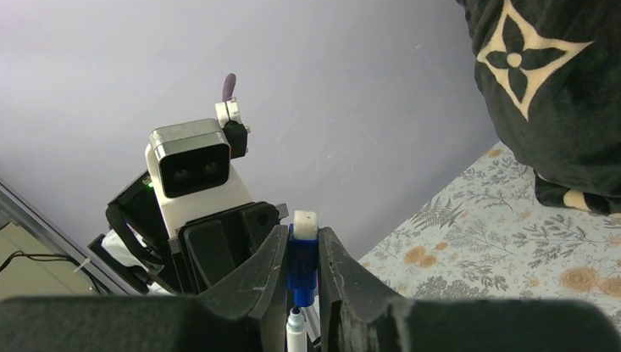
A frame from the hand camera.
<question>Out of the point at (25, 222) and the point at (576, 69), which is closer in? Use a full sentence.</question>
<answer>The nearer to the camera, of the point at (25, 222) and the point at (576, 69), is the point at (576, 69).</answer>
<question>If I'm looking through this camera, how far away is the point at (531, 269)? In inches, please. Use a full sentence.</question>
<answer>The point at (531, 269) sits 19.9 inches from the camera.</answer>
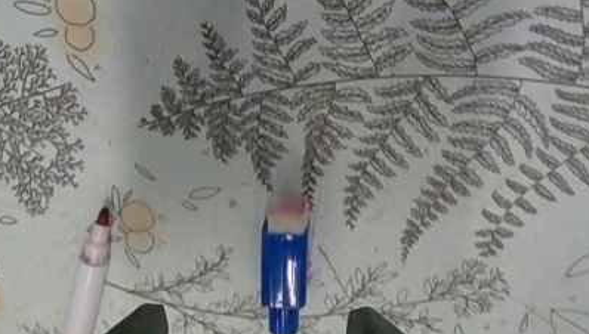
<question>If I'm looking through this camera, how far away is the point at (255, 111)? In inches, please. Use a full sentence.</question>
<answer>The point at (255, 111) sits 6.9 inches from the camera.</answer>
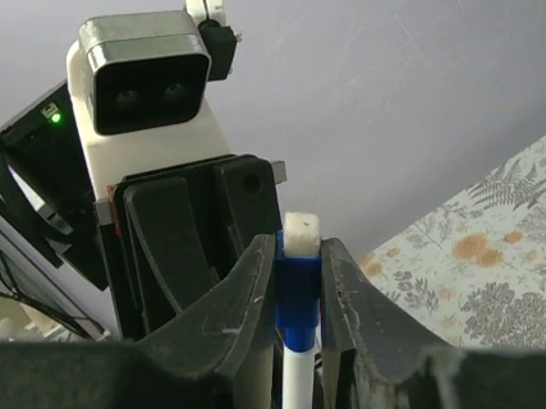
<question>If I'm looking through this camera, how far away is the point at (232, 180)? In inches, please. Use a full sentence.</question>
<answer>The point at (232, 180) sits 8.3 inches from the camera.</answer>
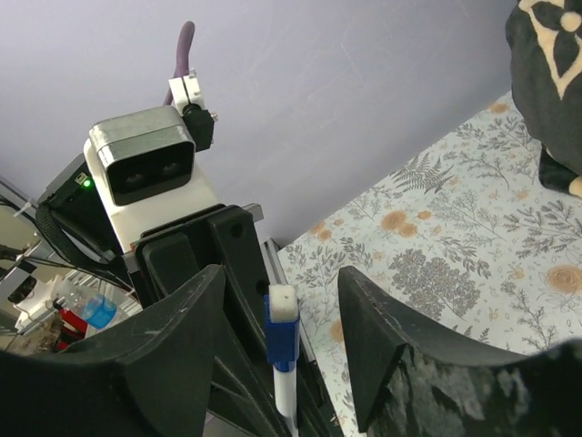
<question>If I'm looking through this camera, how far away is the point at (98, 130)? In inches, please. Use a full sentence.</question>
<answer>The point at (98, 130) sits 6.7 inches from the camera.</answer>
